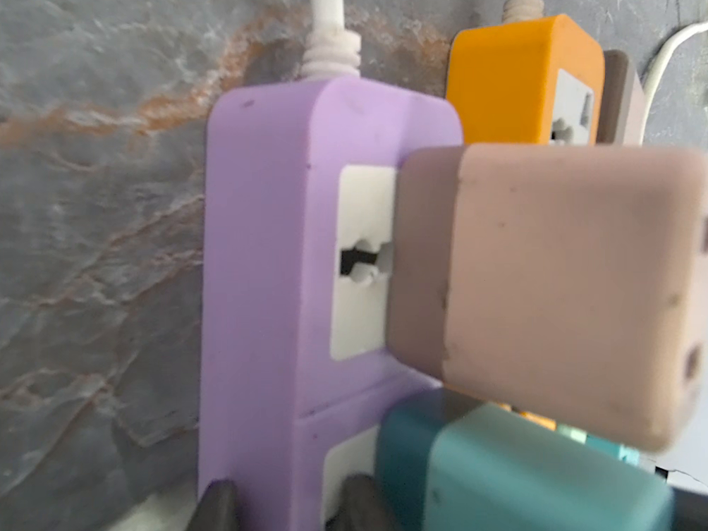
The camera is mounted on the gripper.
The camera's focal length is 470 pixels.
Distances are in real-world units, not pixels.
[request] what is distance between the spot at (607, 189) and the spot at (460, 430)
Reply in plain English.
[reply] Somewhere around 0.048m.
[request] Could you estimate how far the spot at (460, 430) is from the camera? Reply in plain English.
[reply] Maybe 0.095m.
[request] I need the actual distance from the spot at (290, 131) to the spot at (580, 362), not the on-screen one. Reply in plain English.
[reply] Just about 0.054m.
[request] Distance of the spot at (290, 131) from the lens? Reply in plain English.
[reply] That's 0.077m.
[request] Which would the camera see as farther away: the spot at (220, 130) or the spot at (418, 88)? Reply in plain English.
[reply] the spot at (418, 88)
